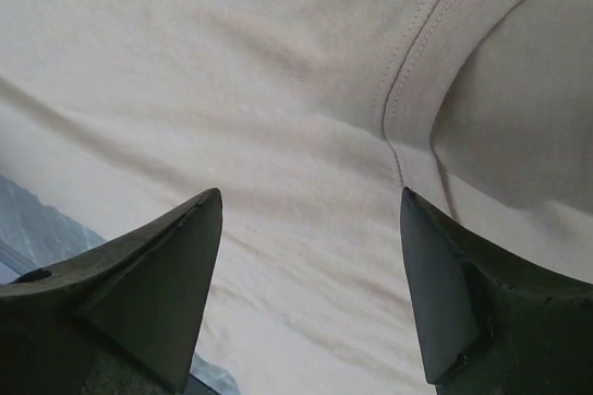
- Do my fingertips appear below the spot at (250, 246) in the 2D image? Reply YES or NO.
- NO
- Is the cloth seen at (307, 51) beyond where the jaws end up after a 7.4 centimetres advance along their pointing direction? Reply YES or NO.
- NO
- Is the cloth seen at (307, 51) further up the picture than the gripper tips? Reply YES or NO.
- YES
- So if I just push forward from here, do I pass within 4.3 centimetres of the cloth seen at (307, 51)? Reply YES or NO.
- YES
